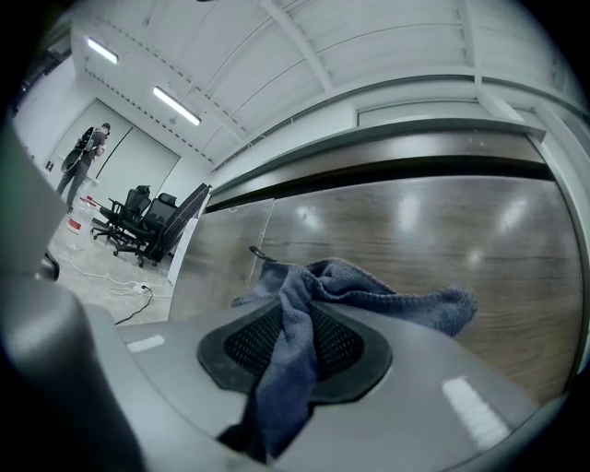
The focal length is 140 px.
ok so the spot at x=347, y=135 and the spot at x=281, y=127, which one is further away from the camera in this shot
Answer: The spot at x=281, y=127, by depth.
What is the distance between the camera and the spot at x=272, y=140?
Answer: About 1.843 m.
Compute the depth of the spot at x=313, y=194 in camera coordinates.
Answer: The spot at x=313, y=194 sits about 0.165 m away.
How far away from the viewer does the spot at x=321, y=325 sit?
Answer: Looks like 0.089 m.
What's the 3D distance the spot at x=272, y=140 to the spot at x=347, y=135?
Answer: I get 2.172 m.
